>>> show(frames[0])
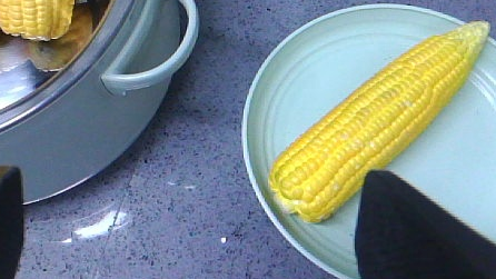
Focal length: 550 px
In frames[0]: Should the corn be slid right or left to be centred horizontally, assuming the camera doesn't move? left
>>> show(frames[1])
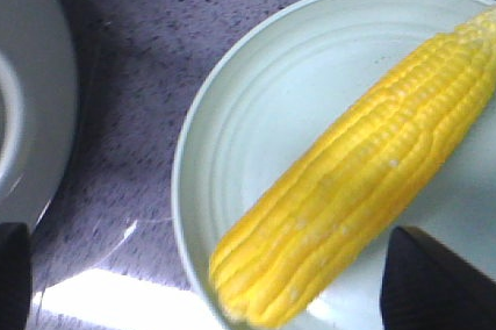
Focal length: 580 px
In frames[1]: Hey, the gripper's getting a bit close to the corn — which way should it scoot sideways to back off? left
